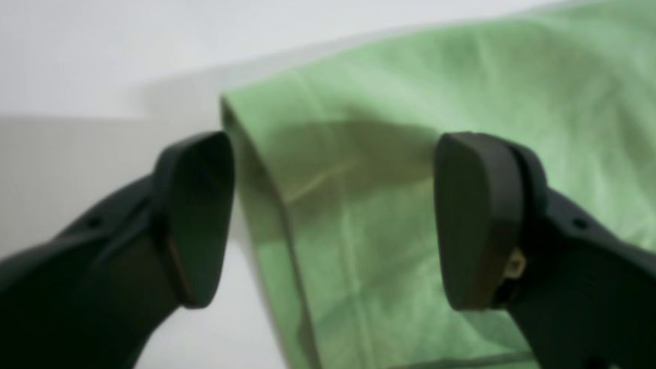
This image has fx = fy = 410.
For this image, determine the depth of the point at (x=20, y=71). Use inches. A rough figure will do. Tell me briefly.
About 5 inches.
For this image, determine the depth of the point at (x=559, y=178). Use inches. A rough figure will do. Tell me briefly.
About 5 inches.
For this image, determine the depth of the point at (x=272, y=235). Use inches. A rough figure will do. Tell me briefly.
About 6 inches.
For this image, determine the depth of the point at (x=523, y=9). Use inches. A rough figure will do. Tell me briefly.
About 5 inches.
For this image, determine the depth of the point at (x=529, y=7). Use inches. A rough figure will do. Tell me briefly.
About 5 inches.
